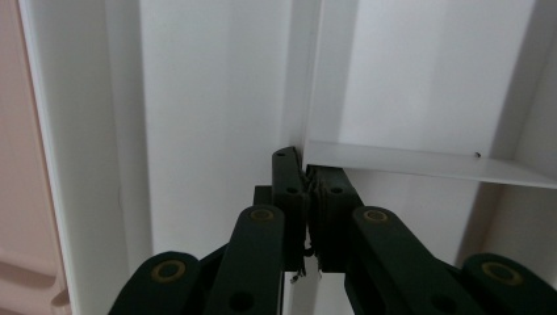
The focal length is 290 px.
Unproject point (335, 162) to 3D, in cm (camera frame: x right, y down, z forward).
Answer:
(2.0, 0.1, 9.8)

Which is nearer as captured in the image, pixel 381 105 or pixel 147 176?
pixel 381 105

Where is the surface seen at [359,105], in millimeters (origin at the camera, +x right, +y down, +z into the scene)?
(38, -25, 134)

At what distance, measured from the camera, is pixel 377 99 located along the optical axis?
0.133 m

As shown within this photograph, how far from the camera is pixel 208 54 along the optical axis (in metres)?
0.136

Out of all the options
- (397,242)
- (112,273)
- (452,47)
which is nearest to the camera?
(397,242)

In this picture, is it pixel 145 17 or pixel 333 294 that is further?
pixel 333 294

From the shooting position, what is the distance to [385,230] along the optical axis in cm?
6.6

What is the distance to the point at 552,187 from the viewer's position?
9.1 cm

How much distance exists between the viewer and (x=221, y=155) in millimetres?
149

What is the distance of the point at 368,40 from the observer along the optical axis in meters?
0.126

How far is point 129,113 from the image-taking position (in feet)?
0.478

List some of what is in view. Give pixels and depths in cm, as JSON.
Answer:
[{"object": "thin white divider wall", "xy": [419, 163], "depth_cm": 10.4}]

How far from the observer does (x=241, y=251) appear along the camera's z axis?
0.191 ft

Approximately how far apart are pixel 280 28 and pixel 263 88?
0.092ft

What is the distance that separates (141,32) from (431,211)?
0.551 ft

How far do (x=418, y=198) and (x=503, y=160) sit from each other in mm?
41

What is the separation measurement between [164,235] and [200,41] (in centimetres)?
11.0
